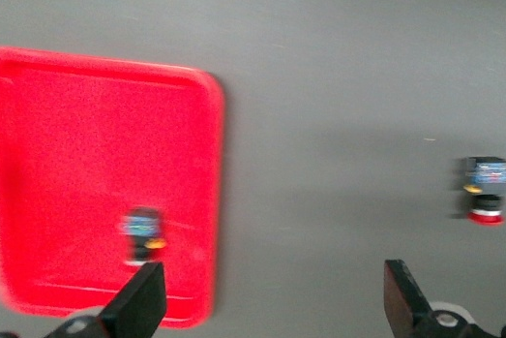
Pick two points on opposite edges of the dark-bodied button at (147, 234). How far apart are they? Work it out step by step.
True size: about 3.8 cm
Opposite edges: (129, 238), (162, 232)
Size in the image = sqrt((162 - 129)^2 + (238 - 232)^2) = 34 px
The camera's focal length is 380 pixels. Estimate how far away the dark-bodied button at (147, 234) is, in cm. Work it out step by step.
Distance = focal length * true size / size in the image = 380 * 3.8 / 34 = 42.5 cm
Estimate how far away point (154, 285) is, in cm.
13.9
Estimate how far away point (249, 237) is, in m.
0.478
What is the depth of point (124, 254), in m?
0.485
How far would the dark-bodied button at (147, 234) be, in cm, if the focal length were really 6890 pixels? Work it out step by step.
Distance = focal length * true size / size in the image = 6890 * 3.8 / 34 = 770.1 cm
